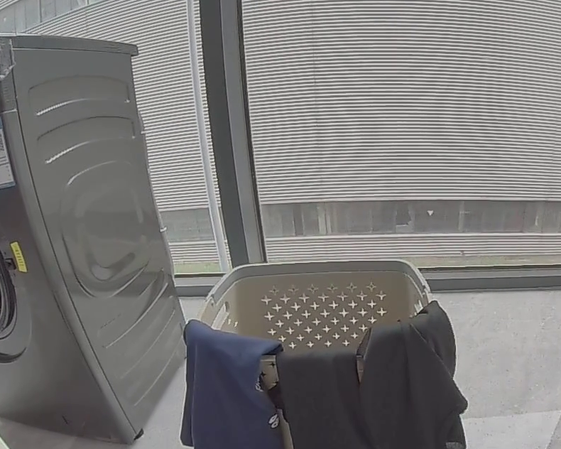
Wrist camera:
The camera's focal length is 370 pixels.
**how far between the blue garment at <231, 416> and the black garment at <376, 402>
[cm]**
21.6 cm

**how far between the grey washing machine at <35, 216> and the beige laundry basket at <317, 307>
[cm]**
55.0 cm

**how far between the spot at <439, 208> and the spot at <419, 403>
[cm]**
90.8 cm

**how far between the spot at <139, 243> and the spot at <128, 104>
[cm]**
31.7 cm

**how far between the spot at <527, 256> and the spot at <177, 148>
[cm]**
134.9 cm

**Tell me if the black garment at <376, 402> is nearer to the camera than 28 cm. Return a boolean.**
False

